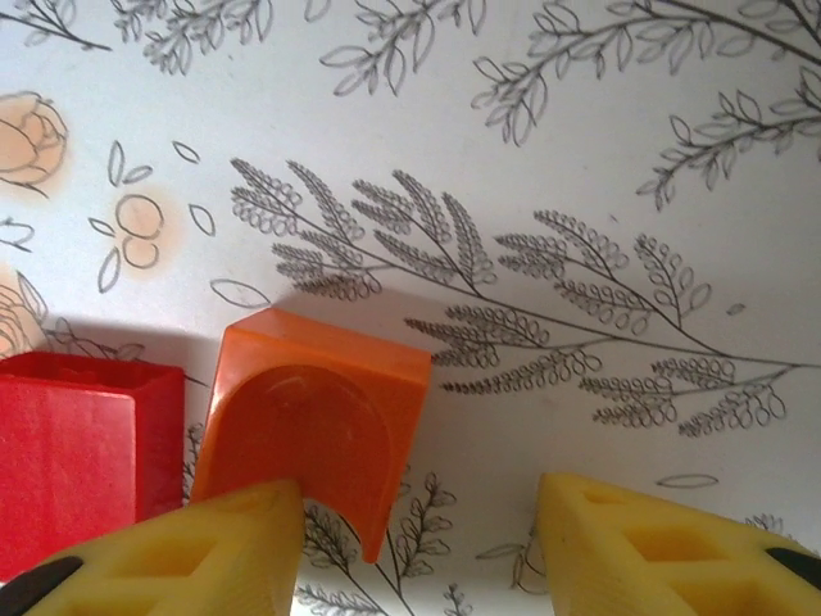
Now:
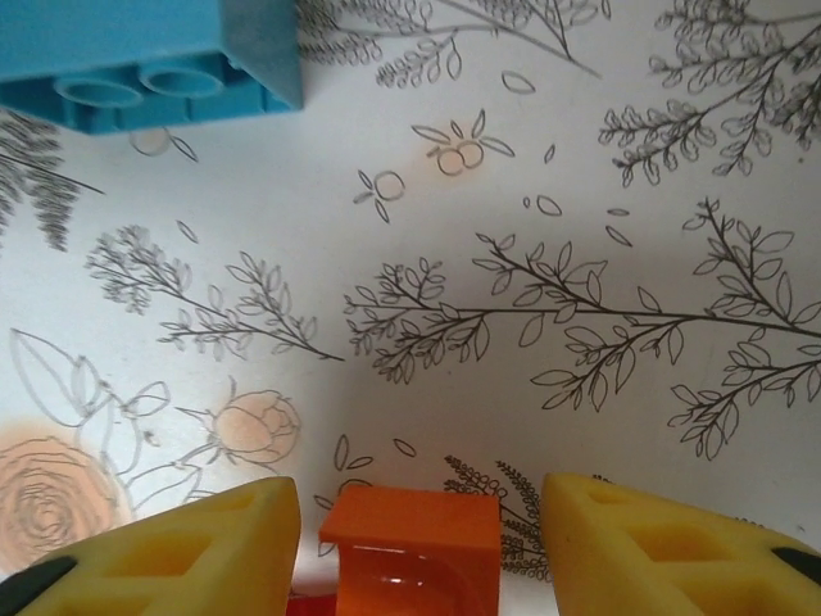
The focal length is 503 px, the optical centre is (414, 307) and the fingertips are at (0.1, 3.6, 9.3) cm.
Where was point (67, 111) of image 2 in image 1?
out of view
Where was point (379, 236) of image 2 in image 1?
out of view
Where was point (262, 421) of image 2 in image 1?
[22, 132]
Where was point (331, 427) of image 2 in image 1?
[101, 132]
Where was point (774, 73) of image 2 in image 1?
out of view
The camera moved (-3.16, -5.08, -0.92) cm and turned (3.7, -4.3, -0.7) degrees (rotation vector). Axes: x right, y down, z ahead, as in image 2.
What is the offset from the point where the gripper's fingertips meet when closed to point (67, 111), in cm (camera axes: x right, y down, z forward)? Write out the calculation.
Match in image 1: out of view, so can't triangulate
Estimated depth ≈ 9.6 cm
Right of the camera = (x - centre x) · depth / focal length = (67 - 414) · 9.6 / 503 = -6.6 cm
Down from the camera = (y - centre y) · depth / focal length = (111 - 307) · 9.6 / 503 = -3.7 cm
From the fingertips = (right, down, depth) - fingertips = (-6.6, -3.7, 9.6) - (0.1, 3.6, 9.3) = (-6.7, -7.3, 0.3) cm
Between the fingers? no
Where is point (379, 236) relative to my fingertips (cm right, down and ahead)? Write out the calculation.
Match in image 1: out of view, so can't triangulate
Estimated depth ≈ 9.9 cm
Right of the camera = (x - centre x) · depth / focal length = (379 - 414) · 9.9 / 503 = -0.7 cm
Down from the camera = (y - centre y) · depth / focal length = (236 - 307) · 9.9 / 503 = -1.4 cm
From the fingertips = (right, down, depth) - fingertips = (-0.7, -1.4, 9.9) - (0.1, 3.6, 9.3) = (-0.8, -5.0, 0.6) cm
Between the fingers? no
